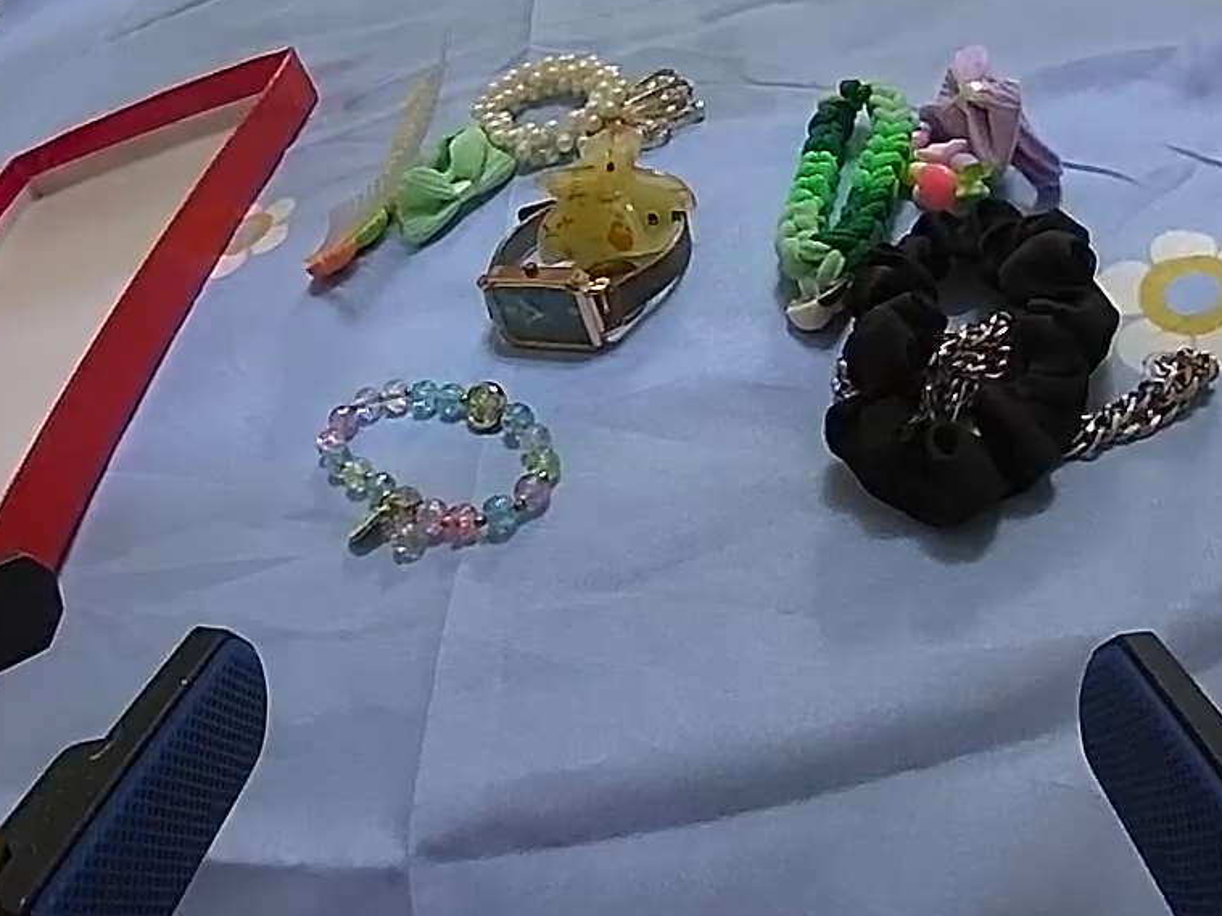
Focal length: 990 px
<question>The black scrunchie or the square-faced watch, which one's closer? Use a full sentence.</question>
<answer>Between the black scrunchie and the square-faced watch, the nearer to the camera turns out to be the black scrunchie.</answer>
<question>Before I pick it up, is the black scrunchie wider than 1 in?</question>
<answer>yes</answer>
<question>What is the distance between the black scrunchie at x=939, y=470 and the square-faced watch at x=546, y=303, measured point to point? Use a full sentence.</question>
<answer>The segment joining the black scrunchie at x=939, y=470 and the square-faced watch at x=546, y=303 has a length of 4.7 in.</answer>
